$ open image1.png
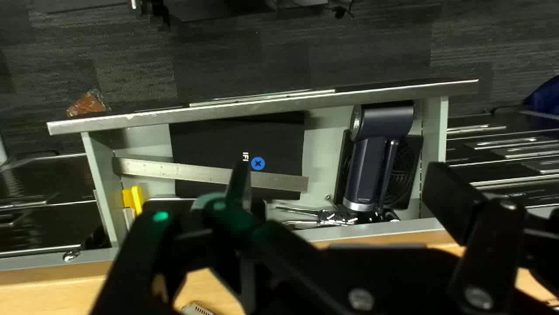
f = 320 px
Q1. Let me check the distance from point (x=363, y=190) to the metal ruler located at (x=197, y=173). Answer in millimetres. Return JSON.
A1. {"answer_mm": 255}

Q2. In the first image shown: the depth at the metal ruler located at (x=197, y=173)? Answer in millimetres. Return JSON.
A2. {"answer_mm": 494}

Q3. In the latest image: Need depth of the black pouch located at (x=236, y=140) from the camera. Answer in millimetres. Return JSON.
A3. {"answer_mm": 490}

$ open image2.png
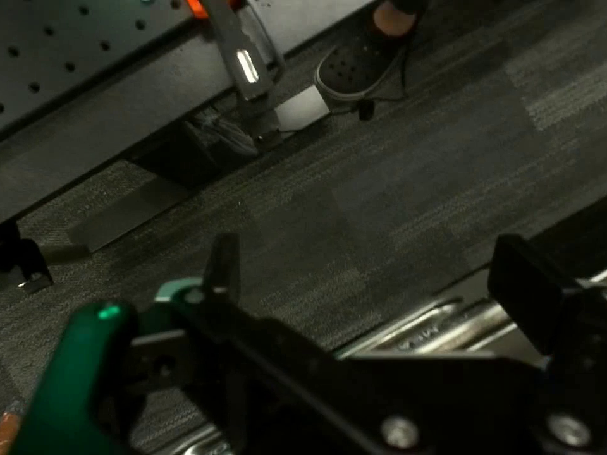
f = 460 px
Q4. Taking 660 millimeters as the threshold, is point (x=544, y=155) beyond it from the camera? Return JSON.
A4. {"answer": true}

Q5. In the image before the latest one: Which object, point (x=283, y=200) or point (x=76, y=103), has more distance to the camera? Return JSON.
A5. {"answer": "point (x=76, y=103)"}

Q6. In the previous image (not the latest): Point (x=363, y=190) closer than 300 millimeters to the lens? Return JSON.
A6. {"answer": false}

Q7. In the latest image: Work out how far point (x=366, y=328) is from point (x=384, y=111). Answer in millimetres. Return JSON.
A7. {"answer_mm": 535}

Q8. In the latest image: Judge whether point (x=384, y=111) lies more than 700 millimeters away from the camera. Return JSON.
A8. {"answer": true}

